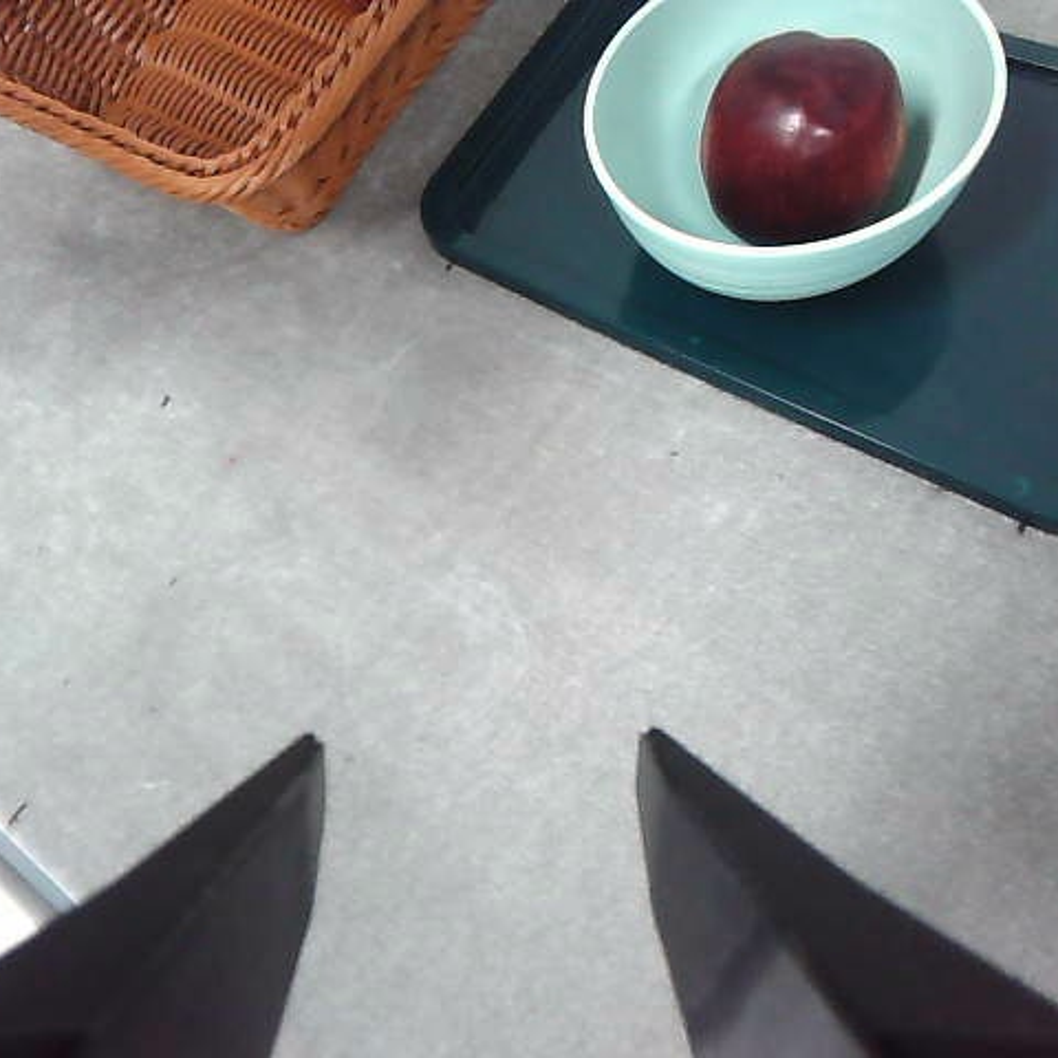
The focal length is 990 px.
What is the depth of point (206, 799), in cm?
31.9
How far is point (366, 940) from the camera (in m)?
0.290
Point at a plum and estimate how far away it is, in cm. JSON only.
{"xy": [803, 133], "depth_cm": 29.4}
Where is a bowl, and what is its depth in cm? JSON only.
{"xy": [635, 157], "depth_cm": 33.5}
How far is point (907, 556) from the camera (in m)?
0.295
